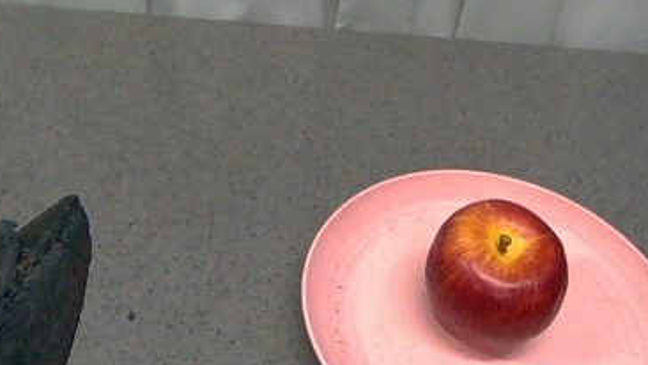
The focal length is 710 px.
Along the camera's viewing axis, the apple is 15 in out.
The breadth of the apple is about 3 in.
